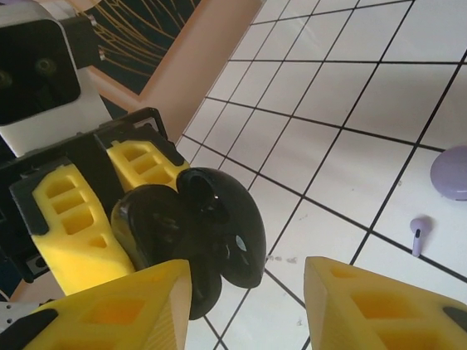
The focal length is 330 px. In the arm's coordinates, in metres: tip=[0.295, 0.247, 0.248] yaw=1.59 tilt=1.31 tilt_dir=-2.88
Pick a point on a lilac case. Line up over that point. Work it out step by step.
Lilac case: pixel (464, 171)
Spot straight below the gripper: below the picture
Offset right in the picture ≈ 0.058 m
Offset up in the picture ≈ 0.135 m
Picture right, in the arm's axes = (cos(yaw), sin(yaw)) = (cos(1.59), sin(1.59)) = (-0.019, 1.000)
Picture up, in the arm's axes = (-sin(yaw), cos(yaw)) = (-1.000, -0.019)
Move = offset right * picture right + offset up * picture up = 0.058 * (-0.019, 1.000) + 0.135 * (-1.000, -0.019) = (-0.136, 0.055) m
Target = tip + move = (0.295, 0.247) + (-0.136, 0.055) = (0.159, 0.302) m
Length of the move = sqrt((-0.136)^2 + 0.055^2) = 0.147 m
Lined up before the move (within 0.02 m)? 0.147 >= 0.02, so no
